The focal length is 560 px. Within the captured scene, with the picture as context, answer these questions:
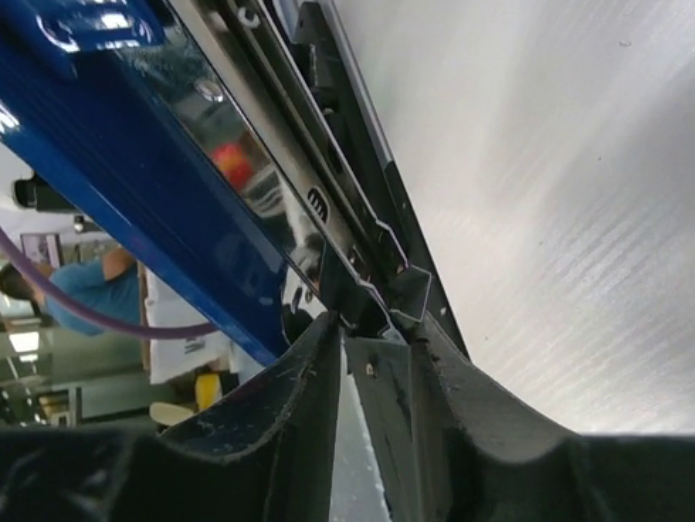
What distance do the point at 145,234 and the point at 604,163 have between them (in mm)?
118

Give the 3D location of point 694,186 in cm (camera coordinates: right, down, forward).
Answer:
(8.1, -1.7, 12.3)

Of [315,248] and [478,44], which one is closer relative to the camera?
[315,248]

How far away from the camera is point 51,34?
0.093 m

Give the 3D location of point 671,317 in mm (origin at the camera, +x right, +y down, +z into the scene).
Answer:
(80, 14, 132)

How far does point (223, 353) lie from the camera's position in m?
0.761

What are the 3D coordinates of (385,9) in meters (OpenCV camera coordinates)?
(0.019, -0.124, 0.269)

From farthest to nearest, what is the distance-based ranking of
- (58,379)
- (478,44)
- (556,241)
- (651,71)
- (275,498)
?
(58,379) → (478,44) → (556,241) → (651,71) → (275,498)

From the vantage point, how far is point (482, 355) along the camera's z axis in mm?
213

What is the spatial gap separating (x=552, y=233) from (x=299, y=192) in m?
0.093

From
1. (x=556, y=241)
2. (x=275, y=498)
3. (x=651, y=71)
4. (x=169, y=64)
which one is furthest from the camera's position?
(x=556, y=241)

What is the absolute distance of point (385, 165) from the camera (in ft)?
0.919

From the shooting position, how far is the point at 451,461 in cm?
7.5

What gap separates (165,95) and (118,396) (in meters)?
4.860

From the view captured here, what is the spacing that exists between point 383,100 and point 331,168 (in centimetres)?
17.2

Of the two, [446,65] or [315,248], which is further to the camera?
[446,65]

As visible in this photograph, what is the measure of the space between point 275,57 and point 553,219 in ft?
0.346

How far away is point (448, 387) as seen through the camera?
0.296 ft

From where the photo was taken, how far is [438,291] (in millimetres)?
241

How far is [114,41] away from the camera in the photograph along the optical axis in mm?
92

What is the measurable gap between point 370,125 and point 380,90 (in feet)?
0.066

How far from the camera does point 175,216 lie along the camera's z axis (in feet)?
0.394

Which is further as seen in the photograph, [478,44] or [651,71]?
[478,44]
